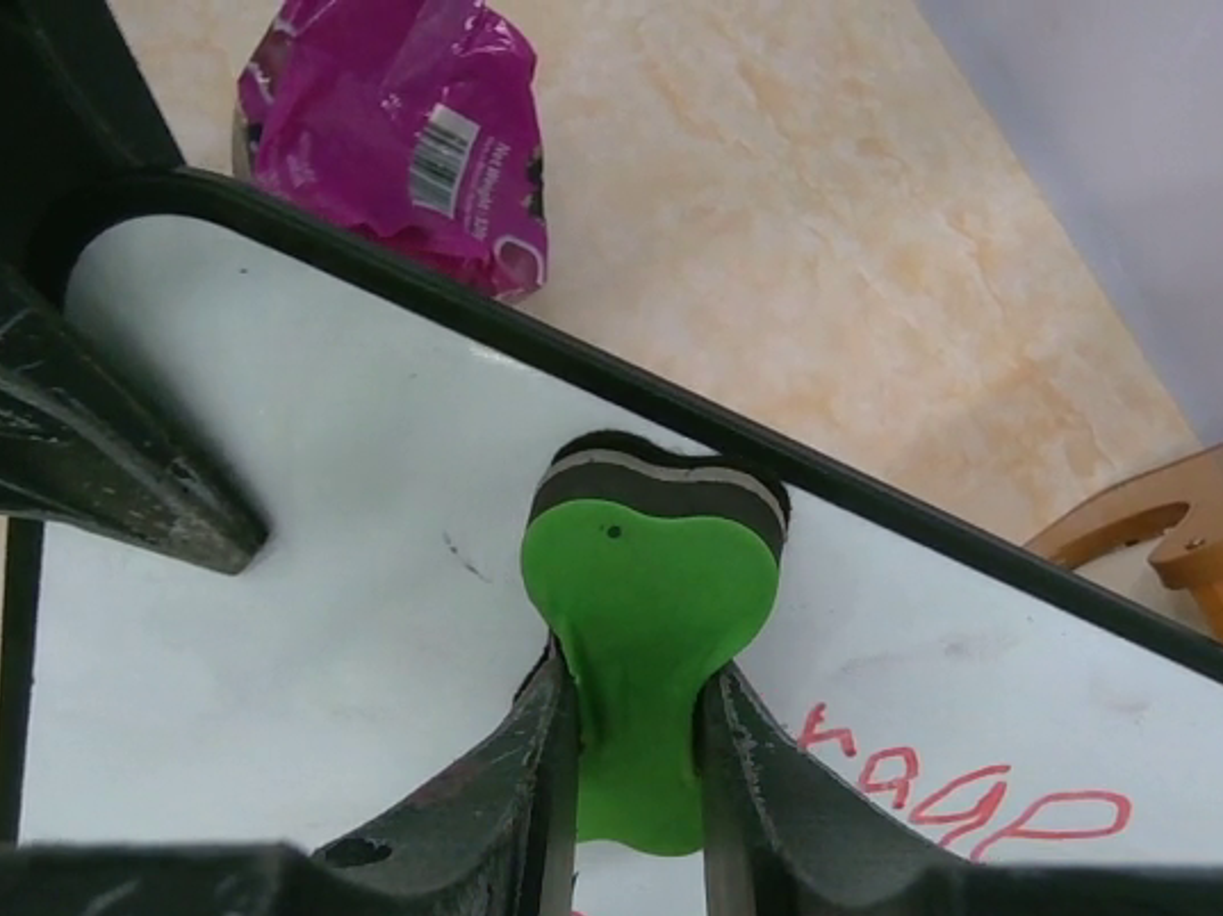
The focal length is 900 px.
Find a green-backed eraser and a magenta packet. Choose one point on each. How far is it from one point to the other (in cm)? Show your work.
Green-backed eraser: pixel (652, 545), depth: about 12.2 cm
Magenta packet: pixel (388, 119), depth: about 31.0 cm
Gap across the image: about 17.9 cm
Depth gap = 31.0 - 12.2 = 18.8 cm
Straight-line distance = sqrt(gap across the image^2 + depth gap^2) = sqrt(17.9^2 + 18.8^2) = 26.0 cm
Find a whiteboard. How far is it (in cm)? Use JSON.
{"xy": [267, 705], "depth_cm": 16.7}
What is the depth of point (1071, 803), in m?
0.176
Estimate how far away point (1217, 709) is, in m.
0.164
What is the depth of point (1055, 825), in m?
0.180
